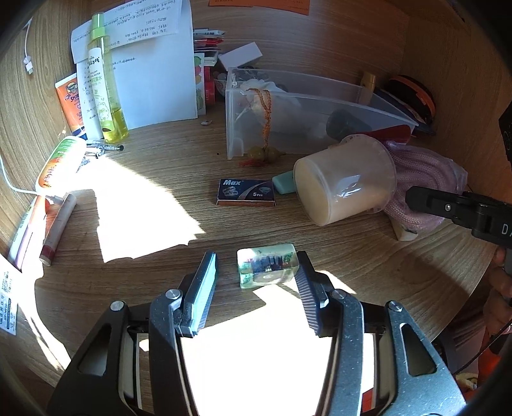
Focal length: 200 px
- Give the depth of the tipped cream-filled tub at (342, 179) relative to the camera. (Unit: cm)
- roughly 12.0cm
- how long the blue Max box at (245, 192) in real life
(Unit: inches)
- roughly 1.9in
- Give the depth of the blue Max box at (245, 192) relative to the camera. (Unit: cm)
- roughly 16.6cm
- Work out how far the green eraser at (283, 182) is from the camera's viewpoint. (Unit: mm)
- roughly 173mm
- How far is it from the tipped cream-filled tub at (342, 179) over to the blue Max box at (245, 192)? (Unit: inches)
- roughly 3.2in
